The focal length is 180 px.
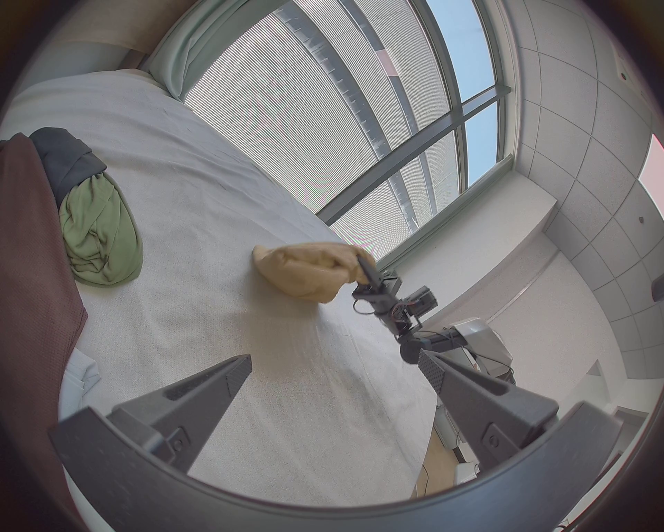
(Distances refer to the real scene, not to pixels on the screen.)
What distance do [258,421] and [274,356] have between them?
10.2cm

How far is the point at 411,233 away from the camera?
2.061 m

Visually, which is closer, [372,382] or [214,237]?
[214,237]

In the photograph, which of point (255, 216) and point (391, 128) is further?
point (391, 128)

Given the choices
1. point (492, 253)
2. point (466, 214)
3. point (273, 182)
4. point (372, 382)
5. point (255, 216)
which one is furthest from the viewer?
point (466, 214)

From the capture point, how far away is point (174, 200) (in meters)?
0.250

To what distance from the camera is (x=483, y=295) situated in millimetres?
1986

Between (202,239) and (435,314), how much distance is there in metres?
2.124

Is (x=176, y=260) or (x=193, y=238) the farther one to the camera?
(x=193, y=238)

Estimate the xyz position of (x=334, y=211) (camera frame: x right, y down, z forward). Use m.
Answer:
(0.024, -0.465, 1.459)

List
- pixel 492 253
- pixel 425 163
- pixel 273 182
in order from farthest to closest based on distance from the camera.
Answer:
pixel 492 253 > pixel 425 163 > pixel 273 182

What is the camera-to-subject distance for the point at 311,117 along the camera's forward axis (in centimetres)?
90.9

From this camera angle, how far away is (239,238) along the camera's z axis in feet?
1.200

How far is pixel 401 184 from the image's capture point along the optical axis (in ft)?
4.893

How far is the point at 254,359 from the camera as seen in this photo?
222 mm

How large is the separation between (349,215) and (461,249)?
1.399 meters

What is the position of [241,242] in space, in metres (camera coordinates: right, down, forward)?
(-0.195, -0.052, 0.361)

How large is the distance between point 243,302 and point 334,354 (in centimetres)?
23.5

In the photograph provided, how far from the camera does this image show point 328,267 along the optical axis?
313 mm

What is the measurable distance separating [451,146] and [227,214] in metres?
2.086

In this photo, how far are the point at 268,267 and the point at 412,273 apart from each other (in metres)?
2.025

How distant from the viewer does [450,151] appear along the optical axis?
1.422 meters

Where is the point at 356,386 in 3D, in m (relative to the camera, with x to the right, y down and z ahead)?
(0.056, 0.275, 0.366)
